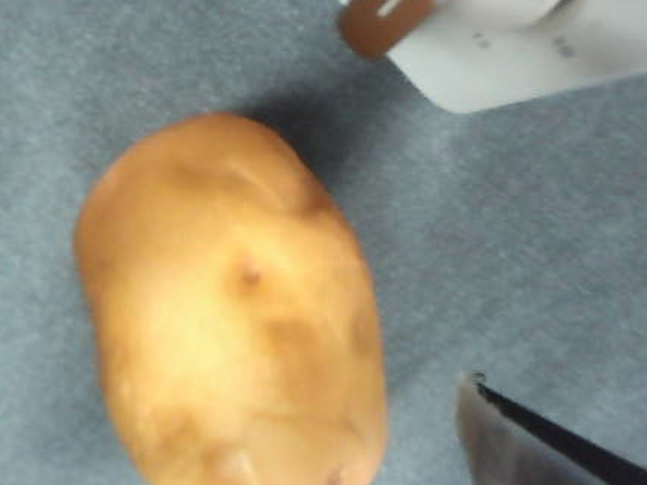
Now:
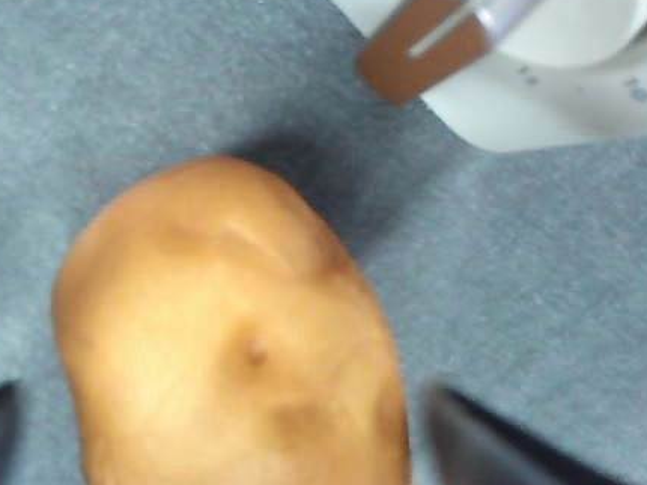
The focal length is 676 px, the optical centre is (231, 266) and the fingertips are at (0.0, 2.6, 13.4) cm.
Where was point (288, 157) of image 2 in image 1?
[280, 121]
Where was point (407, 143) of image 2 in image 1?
[386, 111]
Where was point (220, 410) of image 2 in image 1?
[222, 321]
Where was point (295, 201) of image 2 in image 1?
[287, 151]
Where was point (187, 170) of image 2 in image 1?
[192, 124]
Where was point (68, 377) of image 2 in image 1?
[87, 303]
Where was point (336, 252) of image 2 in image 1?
[320, 192]
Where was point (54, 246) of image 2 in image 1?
[72, 197]
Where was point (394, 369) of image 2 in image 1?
[369, 295]
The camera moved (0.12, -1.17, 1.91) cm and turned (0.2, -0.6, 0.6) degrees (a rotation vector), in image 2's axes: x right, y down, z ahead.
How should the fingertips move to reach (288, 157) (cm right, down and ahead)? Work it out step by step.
In image 1: (280, 121)
Lens distortion: small
Without the rotation = (280, 121) rotated by (-0.2, 0.6, -0.6) degrees = (286, 123)
Disparity in y = 123 - 157 = -34 px
Pixels from centre = 123 - 266 = -143 px
Depth = (focal length * move down - pixels from centre * move ahead) / disparity = (676 * (-1.17) - (-143) * 1.91) / (-34) = (-790.92 - (-273.13)) / (-34) = -517.79 / (-34) = 15.2 cm
Right of the camera = (x - centre x) * depth / focal length = (288 - 231) * 15.2 / 676 = 1.3 cm
Down from the camera = (y - centre y) * depth / focal length = (157 - 266) * 15.2 / 676 = -2.5 cm
From the fingertips = (right, down, depth) - fingertips = (1.3, -2.5, 15.2) - (0.0, 2.6, 13.4) = (1.3, -5.1, 1.8) cm
Between the fingers? no
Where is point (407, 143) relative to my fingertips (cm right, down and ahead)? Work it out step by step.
In image 1: (386, 111)
Lens distortion: small
Without the rotation = (386, 111) rotated by (-0.2, 0.6, -0.6) degrees = (392, 111)
Disparity in y = 111 - 143 = -32 px
Pixels from centre = 111 - 266 = -155 px
Depth = (focal length * move down - pixels from centre * move ahead) / disparity = (676 * (-1.17) - (-155) * 1.91) / (-32) = (-790.92 - (-296.05)) / (-32) = -494.87 / (-32) = 15.5 cm
Right of the camera = (x - centre x) * depth / focal length = (407 - 231) * 15.5 / 676 = 4.0 cm
Down from the camera = (y - centre y) * depth / focal length = (143 - 266) * 15.5 / 676 = -2.8 cm
From the fingertips = (right, down, depth) - fingertips = (4.0, -2.8, 15.5) - (0.0, 2.6, 13.4) = (4.0, -5.4, 2.1) cm
Between the fingers? no
